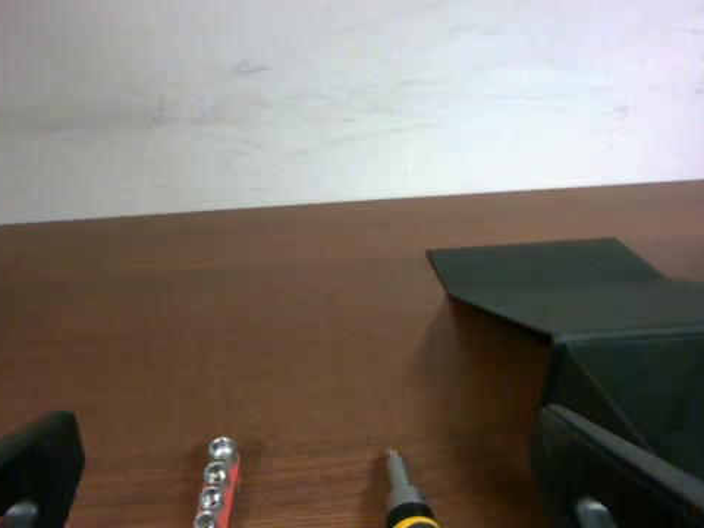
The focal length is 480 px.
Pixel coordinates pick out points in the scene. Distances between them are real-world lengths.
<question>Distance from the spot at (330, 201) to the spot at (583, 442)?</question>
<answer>56.7cm</answer>
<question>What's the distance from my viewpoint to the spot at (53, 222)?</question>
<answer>58.9cm</answer>
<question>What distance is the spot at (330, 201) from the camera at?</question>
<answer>63.4cm</answer>
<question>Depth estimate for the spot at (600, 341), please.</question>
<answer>26.3cm</answer>
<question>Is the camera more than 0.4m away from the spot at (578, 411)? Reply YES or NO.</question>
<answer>NO</answer>
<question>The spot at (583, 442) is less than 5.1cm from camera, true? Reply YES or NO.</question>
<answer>NO</answer>
